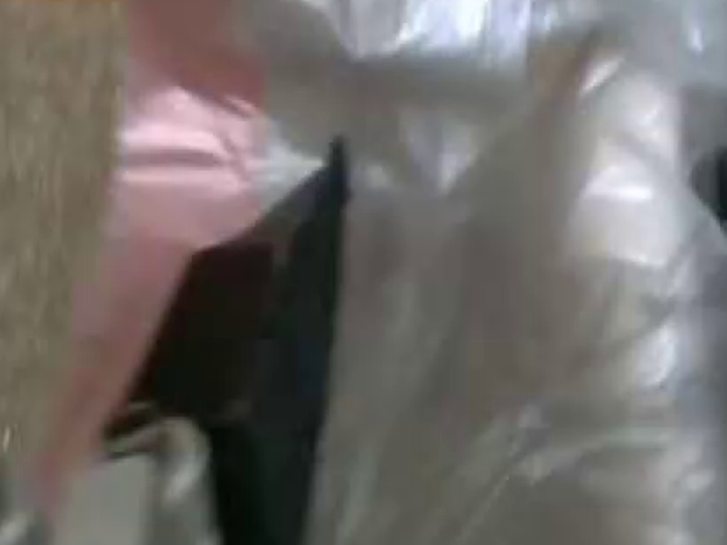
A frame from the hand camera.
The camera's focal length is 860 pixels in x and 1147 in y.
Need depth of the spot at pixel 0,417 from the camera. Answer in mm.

Approx. 363 mm

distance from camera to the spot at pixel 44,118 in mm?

Approx. 387 mm

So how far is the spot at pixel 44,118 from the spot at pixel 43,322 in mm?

Approx. 68 mm

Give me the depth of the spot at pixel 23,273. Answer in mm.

Approx. 375 mm

